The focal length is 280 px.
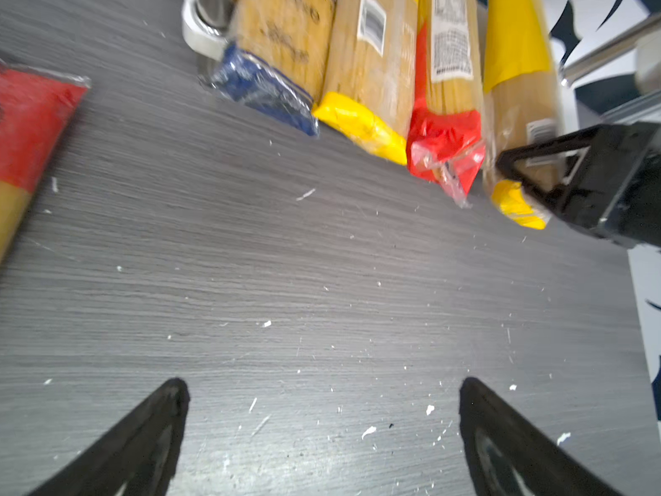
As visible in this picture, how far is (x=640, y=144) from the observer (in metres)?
0.186

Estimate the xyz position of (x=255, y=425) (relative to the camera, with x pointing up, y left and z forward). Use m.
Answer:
(-0.130, 0.059, 0.223)

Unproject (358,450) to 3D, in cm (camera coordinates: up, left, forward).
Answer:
(-16.8, -2.4, 26.0)

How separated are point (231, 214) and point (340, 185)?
0.115 meters

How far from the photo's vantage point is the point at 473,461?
0.289ft

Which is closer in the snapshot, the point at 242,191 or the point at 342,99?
the point at 342,99

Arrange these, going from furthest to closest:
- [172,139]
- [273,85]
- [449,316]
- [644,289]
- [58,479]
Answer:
[644,289] → [449,316] → [172,139] → [273,85] → [58,479]

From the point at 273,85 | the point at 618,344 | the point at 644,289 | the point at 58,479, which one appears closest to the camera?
the point at 58,479

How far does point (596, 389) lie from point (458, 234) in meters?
0.329

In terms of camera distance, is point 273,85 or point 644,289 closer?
point 273,85

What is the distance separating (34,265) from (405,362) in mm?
311

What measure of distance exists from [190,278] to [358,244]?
0.159 metres

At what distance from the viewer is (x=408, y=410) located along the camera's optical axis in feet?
0.950

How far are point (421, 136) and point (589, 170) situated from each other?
0.113m

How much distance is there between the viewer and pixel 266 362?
23.3 centimetres

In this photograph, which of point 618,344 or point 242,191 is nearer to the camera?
point 242,191

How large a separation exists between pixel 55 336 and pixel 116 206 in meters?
0.087

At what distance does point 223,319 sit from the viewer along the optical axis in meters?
0.222

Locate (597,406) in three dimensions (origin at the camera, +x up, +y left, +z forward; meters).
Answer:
(-0.218, -0.392, 0.441)

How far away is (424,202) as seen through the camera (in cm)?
34.4

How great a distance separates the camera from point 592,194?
0.200 metres

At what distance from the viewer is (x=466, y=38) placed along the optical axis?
240mm

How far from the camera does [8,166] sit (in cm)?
15.3
